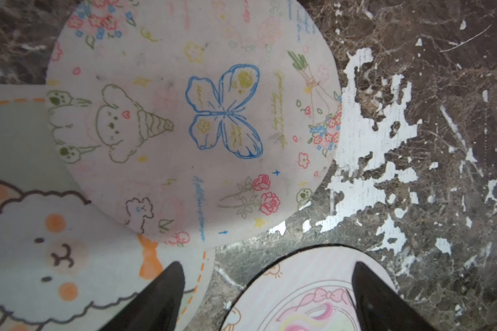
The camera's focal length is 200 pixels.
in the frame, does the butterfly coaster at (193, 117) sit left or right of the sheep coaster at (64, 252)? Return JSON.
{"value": "right"}
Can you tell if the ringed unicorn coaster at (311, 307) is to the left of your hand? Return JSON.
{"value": false}
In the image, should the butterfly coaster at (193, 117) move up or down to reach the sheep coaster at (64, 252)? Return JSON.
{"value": "down"}
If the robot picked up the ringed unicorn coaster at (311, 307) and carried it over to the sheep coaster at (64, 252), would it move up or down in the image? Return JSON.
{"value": "up"}
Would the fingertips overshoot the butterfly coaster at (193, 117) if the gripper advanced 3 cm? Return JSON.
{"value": false}
